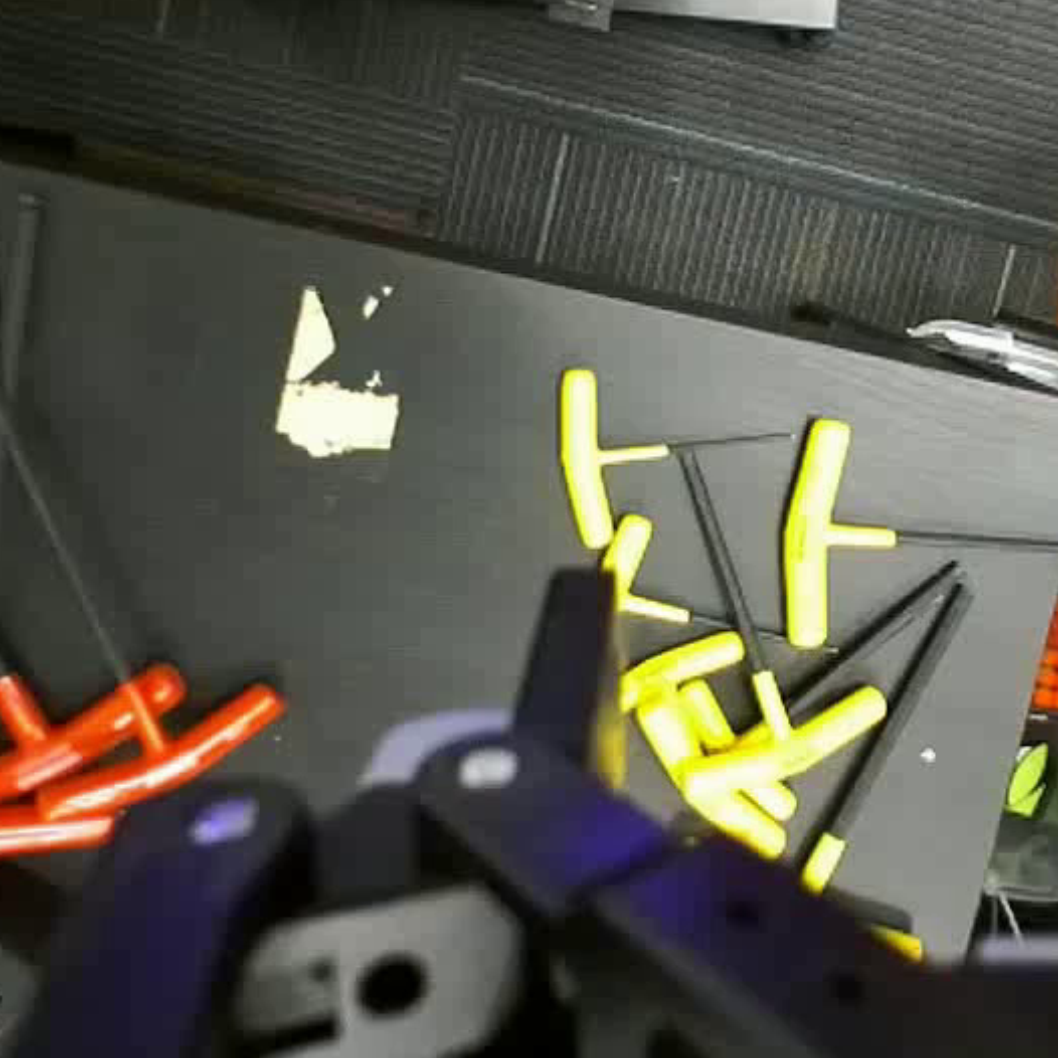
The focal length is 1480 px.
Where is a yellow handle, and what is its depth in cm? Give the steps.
Position in the image: (775, 759)
Opposite edges: (686, 793), (885, 706)
Apparent size = √((885 − 686)² + (793 − 706)²) = 217 px
Actual size ≈ 10.2 cm
Depth = focal length × actual size ÷ apparent size = 1480 × 10.2 ÷ 217 = 69.6 cm
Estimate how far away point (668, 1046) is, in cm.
9.6
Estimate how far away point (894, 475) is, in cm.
68.7
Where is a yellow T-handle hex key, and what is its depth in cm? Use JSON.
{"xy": [811, 534], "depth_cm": 67.5}
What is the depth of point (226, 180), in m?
1.393
